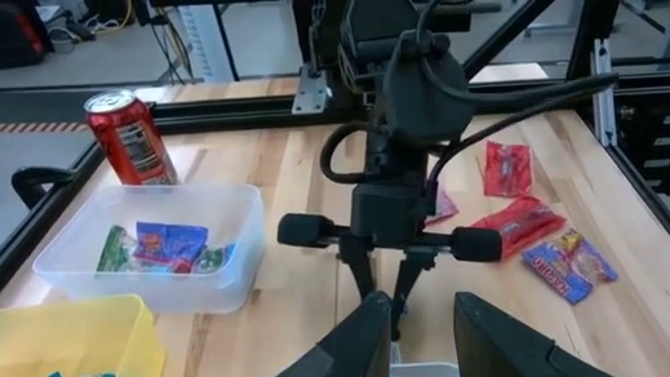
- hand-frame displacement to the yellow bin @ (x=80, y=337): left 27.8cm, down 15.3cm and forward 21.5cm
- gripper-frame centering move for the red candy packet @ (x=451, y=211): right 6.7cm and down 8.6cm
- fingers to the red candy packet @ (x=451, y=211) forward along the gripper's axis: 38.0cm
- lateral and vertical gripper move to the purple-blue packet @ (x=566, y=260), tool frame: right 17.6cm and down 11.4cm
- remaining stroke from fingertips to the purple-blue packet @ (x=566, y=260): 30.0cm
